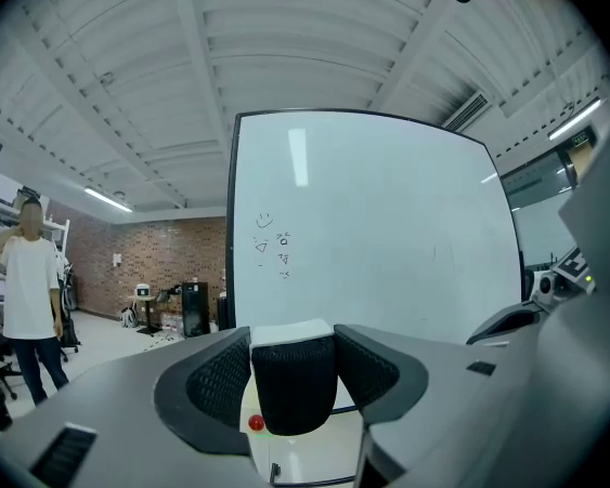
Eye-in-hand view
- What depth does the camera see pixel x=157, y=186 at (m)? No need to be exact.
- 2.22 metres
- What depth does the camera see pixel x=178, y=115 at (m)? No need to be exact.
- 1.25 metres
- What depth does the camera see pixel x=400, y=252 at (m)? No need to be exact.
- 0.38 metres
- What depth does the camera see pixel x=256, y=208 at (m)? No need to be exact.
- 0.38 metres
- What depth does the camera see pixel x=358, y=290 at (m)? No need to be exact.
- 0.36 metres
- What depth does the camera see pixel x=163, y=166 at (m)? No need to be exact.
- 1.97 metres
